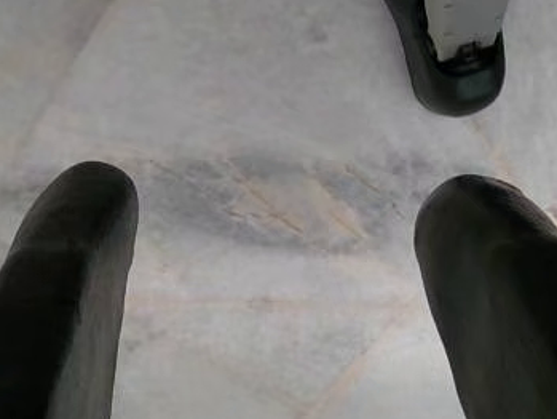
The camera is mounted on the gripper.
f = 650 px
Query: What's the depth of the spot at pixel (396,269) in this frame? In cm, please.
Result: 54.9
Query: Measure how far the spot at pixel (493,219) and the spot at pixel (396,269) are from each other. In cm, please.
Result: 46.8
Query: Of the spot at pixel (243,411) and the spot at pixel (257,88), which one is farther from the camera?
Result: spot at pixel (243,411)
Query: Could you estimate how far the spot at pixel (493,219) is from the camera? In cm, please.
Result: 8.8
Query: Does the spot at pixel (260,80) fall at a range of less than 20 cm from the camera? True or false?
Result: false
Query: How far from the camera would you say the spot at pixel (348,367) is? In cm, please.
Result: 57.6
